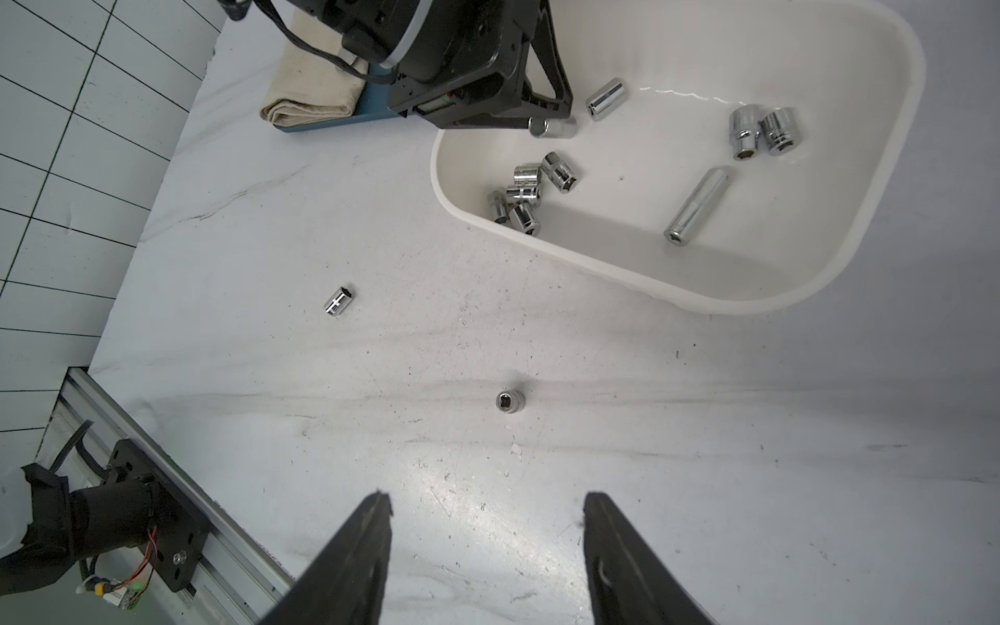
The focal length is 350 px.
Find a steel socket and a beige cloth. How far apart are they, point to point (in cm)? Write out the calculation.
Steel socket: at (557, 167), depth: about 27.8 cm
Beige cloth: at (314, 92), depth: about 39.2 cm
Difference in the image plane: about 27.8 cm
Depth difference = 39.2 - 27.8 = 11.4 cm
Straight-line distance = sqrt(difference in the image plane^2 + depth difference^2) = sqrt(27.8^2 + 11.4^2) = 30.0 cm
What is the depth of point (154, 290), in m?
0.487
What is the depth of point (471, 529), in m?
0.263
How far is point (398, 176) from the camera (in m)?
0.355
